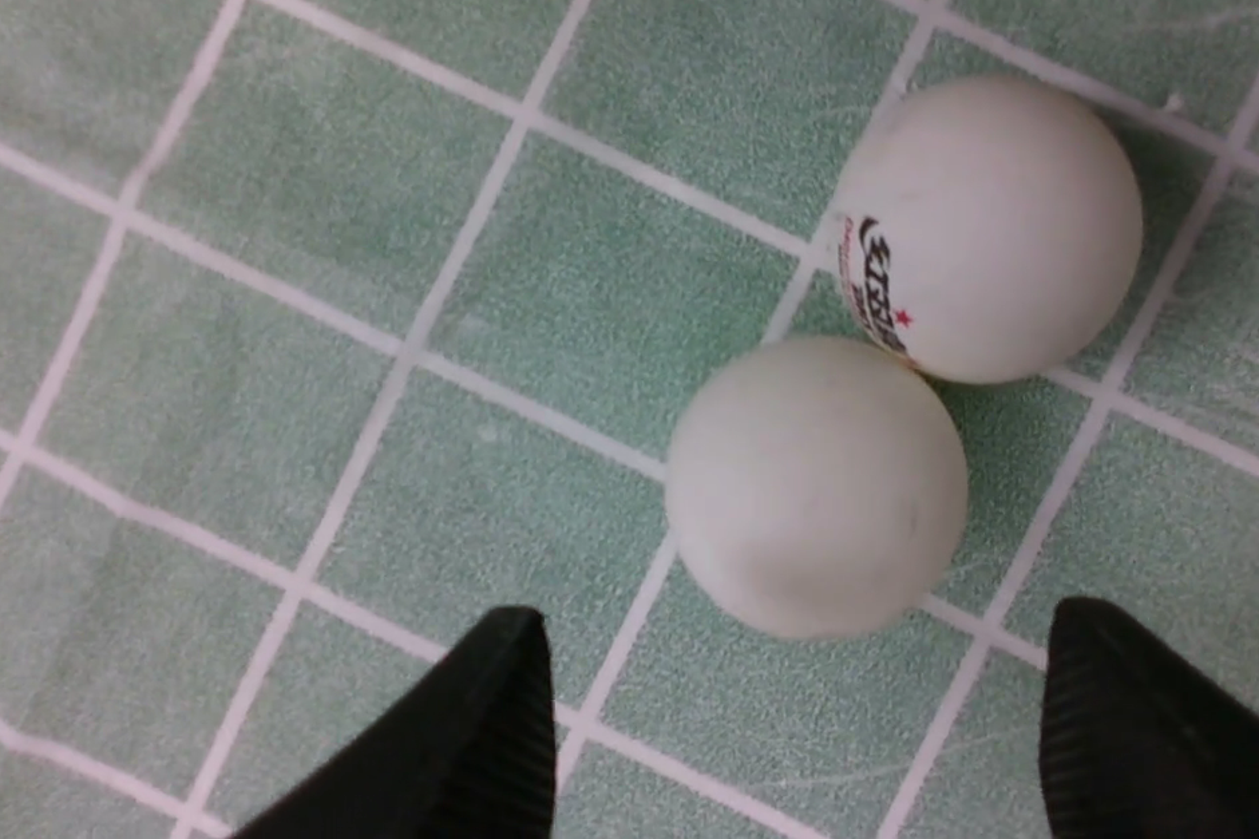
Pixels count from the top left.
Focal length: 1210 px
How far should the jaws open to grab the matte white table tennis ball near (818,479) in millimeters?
40 mm.

